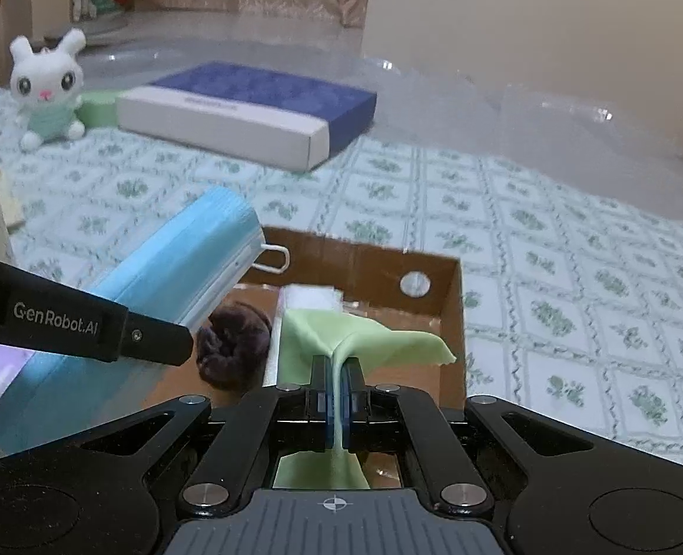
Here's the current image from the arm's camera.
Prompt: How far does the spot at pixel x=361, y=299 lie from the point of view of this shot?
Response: That's 37.5 cm.

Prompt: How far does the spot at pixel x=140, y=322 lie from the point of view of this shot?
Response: That's 15.8 cm.

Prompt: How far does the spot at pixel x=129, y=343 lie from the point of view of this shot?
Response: That's 15.4 cm.

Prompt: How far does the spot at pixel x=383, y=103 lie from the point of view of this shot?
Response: That's 82.8 cm.

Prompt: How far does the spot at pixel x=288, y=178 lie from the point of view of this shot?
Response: That's 54.1 cm.

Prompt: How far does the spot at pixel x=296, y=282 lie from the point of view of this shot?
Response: That's 37.4 cm.

